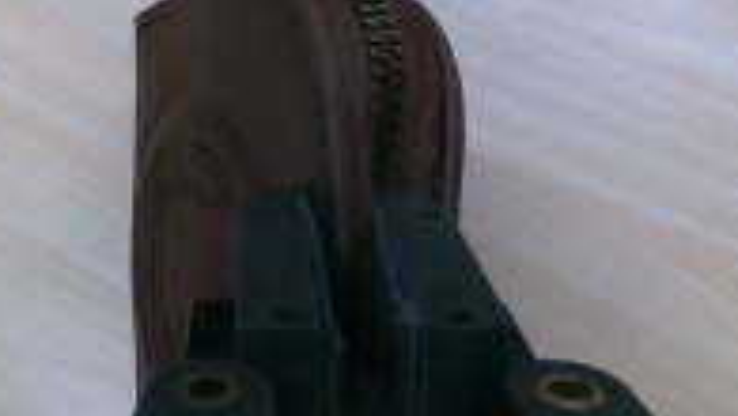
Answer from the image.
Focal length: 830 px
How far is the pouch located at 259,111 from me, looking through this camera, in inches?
4.8 in
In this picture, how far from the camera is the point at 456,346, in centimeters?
7.6 cm
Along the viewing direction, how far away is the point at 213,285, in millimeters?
136 mm
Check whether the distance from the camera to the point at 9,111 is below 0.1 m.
no
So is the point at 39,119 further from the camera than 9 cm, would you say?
yes
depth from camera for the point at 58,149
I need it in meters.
0.214 m
